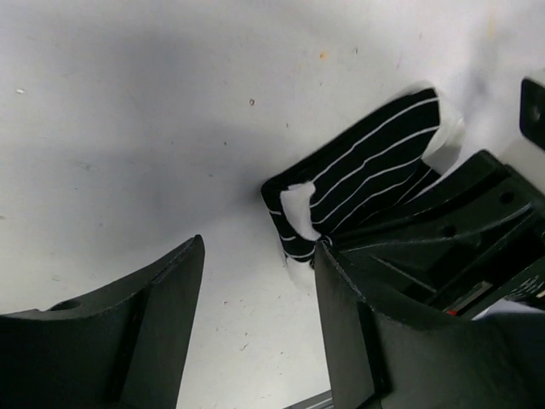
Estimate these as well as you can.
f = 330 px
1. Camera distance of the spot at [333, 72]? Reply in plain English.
Relative to the camera, the spot at [333, 72] sits at a depth of 6.8 inches.
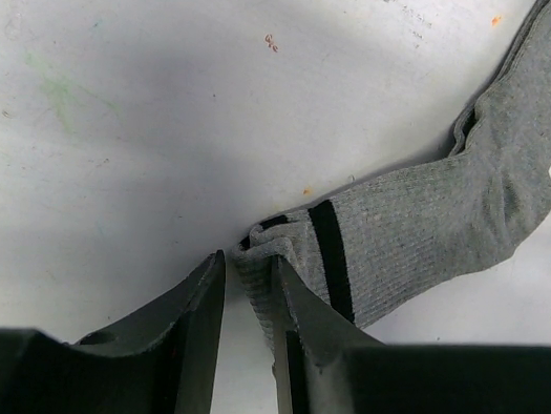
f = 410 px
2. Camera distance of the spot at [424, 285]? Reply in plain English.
Relative to the camera, the spot at [424, 285] sits at a depth of 8.3 inches.
